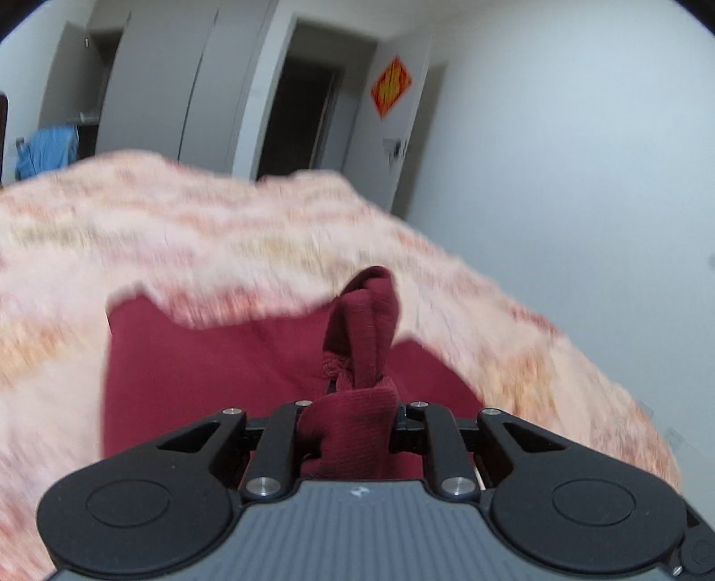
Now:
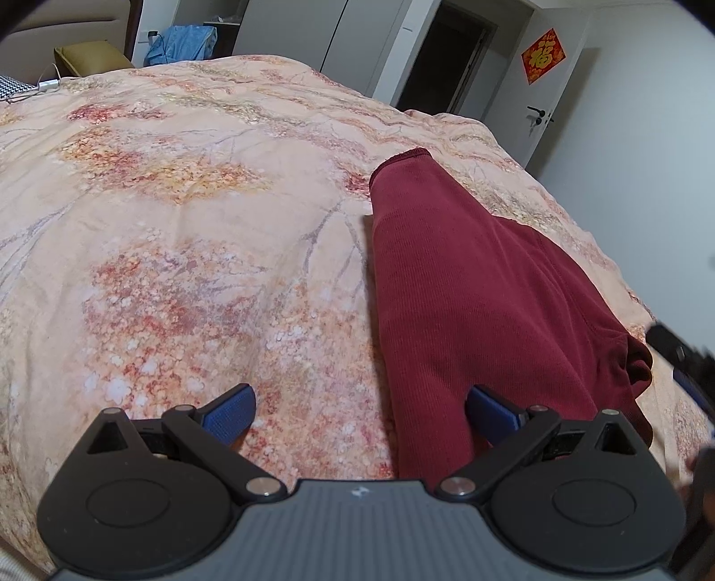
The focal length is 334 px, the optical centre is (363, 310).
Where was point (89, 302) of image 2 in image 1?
out of view
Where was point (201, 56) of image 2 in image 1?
[66, 160]
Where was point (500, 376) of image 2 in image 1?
hidden
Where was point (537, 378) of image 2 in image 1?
hidden
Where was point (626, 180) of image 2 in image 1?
[496, 183]
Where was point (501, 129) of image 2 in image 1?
[362, 170]
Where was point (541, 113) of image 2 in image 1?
[397, 143]
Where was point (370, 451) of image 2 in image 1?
out of view
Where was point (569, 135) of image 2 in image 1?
[431, 156]
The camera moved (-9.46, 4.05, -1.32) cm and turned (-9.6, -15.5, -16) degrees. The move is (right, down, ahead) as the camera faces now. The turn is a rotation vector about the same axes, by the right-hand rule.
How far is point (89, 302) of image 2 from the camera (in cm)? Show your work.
Same point in image 1: out of view, so can't triangulate
Depth ~ 13.1 cm
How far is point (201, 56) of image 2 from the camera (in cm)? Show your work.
Same point in image 1: (66, 160)
Lens distortion: too large to triangulate
Depth ~ 166.0 cm
